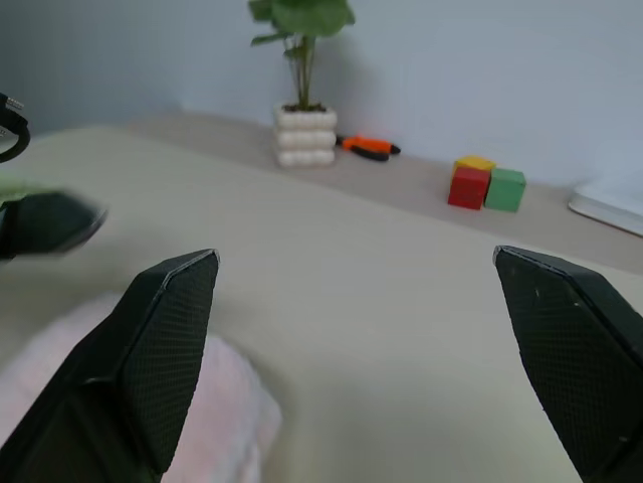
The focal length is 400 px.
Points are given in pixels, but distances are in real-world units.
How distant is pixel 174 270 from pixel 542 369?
76 millimetres

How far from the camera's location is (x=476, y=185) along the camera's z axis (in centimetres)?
47.5

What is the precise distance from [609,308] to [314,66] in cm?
69.1

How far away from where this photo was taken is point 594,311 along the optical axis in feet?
0.215

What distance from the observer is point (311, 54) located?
22.48 inches

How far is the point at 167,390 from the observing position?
6.9 cm

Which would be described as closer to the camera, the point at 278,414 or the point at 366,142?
the point at 278,414

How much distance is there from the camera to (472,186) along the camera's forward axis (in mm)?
476

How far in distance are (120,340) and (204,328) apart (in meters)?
0.032

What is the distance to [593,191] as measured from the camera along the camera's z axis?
0.472m

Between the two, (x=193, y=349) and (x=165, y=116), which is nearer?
(x=193, y=349)

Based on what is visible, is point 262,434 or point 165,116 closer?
point 262,434

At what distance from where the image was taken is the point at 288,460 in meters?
0.194

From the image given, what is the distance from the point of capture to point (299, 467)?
0.191 m

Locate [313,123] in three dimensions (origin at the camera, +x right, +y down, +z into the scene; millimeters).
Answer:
(-6, -169, 575)

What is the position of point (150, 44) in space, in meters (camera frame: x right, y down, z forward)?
(-0.353, -0.410, 0.826)

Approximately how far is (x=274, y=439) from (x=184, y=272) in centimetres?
15.6
